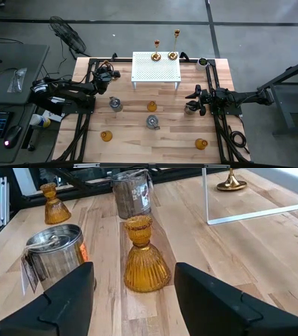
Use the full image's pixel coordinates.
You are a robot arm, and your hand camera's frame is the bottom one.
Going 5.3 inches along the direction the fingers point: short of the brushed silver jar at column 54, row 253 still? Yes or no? yes
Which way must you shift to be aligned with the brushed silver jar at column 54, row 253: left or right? left
